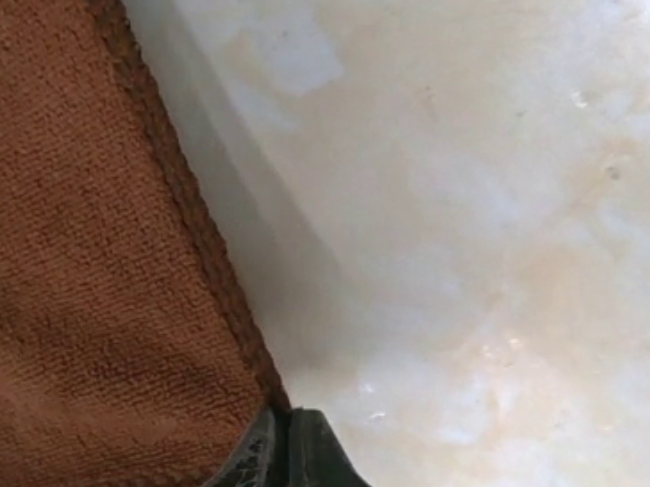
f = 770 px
Can you tell how far point x=236, y=284 is from the camera? 6.2 inches from the camera.
Pick the nearer of point x=591, y=464 and point x=545, y=95. Closer: point x=545, y=95
What is the Euclidean distance between point x=236, y=284 and point x=233, y=204? ~0.7 inches
Estimate the distance between the camera and point x=222, y=404. Somewhere near 6.4 inches.
Work out how far point x=615, y=191 is from the camera's viewpoint. About 5.5 inches from the camera.
